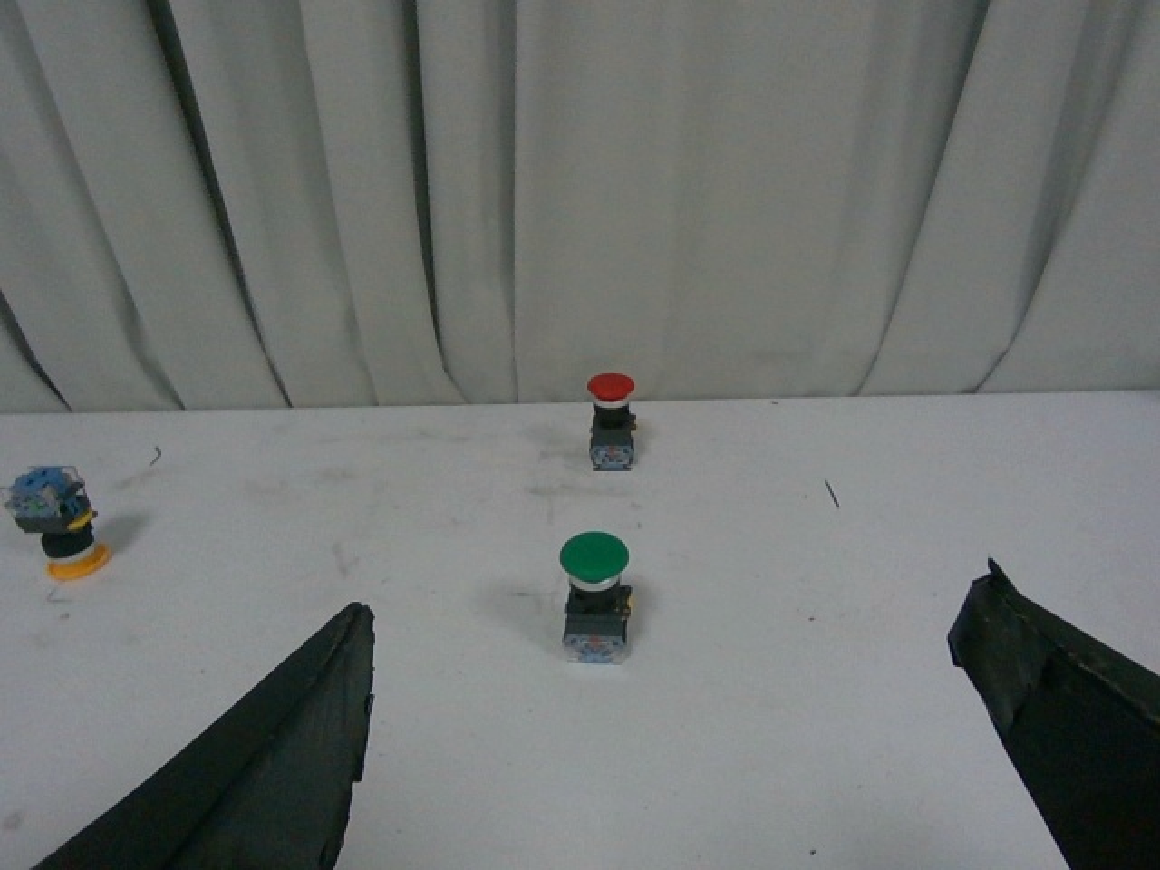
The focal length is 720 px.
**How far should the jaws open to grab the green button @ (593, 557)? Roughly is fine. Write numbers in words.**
four centimetres

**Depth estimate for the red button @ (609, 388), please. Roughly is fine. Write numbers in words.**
fifty-seven centimetres

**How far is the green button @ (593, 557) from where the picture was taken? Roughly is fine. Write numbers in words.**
forty centimetres

